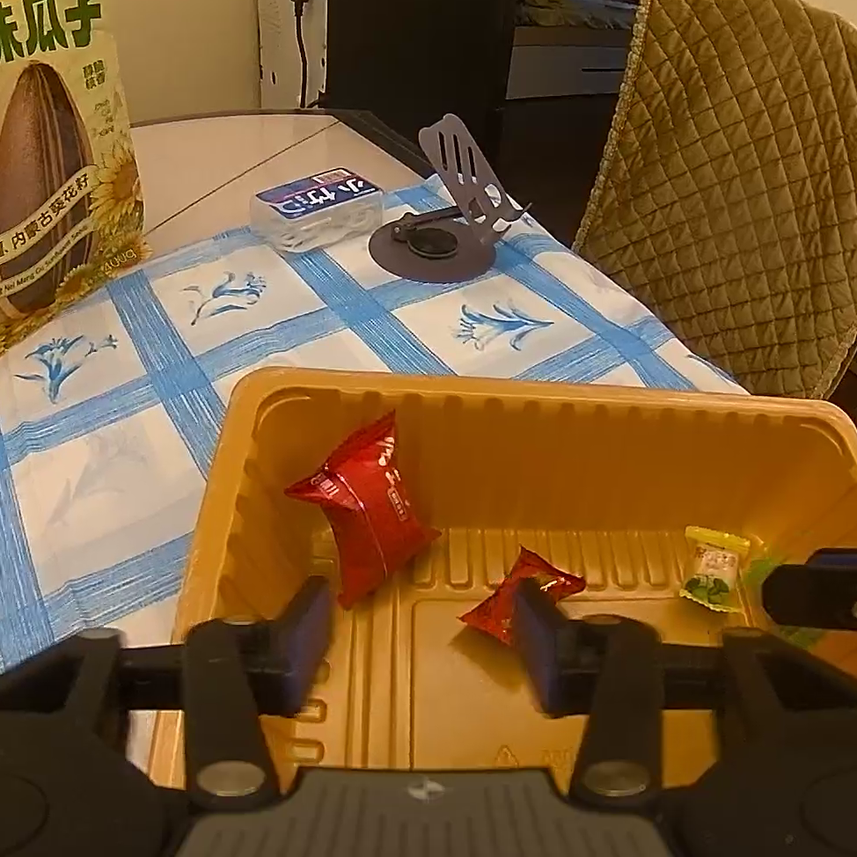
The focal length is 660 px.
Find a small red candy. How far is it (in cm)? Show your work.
Position in the image: (361, 491)
Edges: (337, 448), (396, 570)
Span in pixels = √((396 - 337)² + (570 - 448)²) = 136 px
Physical span ≈ 5.3 cm
Depth = focal length × physical span / span in pixels = 660 × 5.3 / 136 = 25.7 cm
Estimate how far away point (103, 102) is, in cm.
32.5
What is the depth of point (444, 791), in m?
0.059
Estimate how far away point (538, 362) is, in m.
0.367
